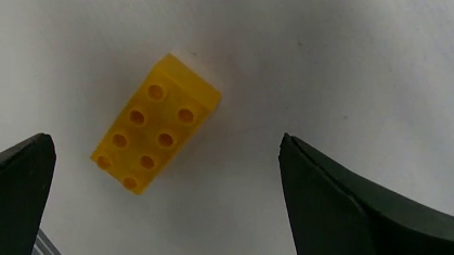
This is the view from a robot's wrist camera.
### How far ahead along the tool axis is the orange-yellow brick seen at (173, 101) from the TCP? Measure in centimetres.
3.2 cm

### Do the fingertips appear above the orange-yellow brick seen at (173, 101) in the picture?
no

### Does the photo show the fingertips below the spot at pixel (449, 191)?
no

